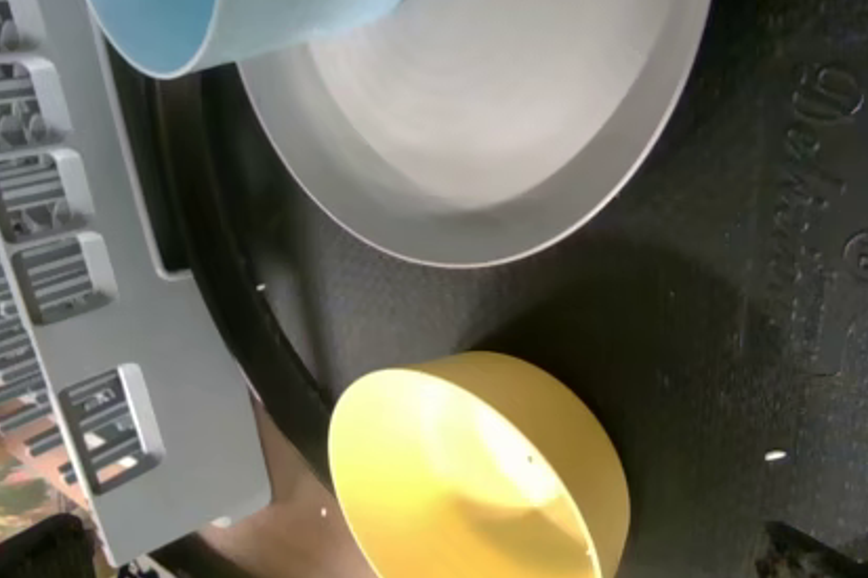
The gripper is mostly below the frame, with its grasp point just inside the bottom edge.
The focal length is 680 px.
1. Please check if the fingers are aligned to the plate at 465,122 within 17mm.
No.
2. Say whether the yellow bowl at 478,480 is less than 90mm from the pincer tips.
No.
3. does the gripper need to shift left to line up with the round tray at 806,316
No.
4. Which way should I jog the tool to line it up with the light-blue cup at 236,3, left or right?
Left.
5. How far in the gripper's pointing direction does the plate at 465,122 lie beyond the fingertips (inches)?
Around 6.6in.
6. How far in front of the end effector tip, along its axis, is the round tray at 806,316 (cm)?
Around 9.5cm.
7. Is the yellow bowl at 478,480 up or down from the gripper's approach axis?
Down.
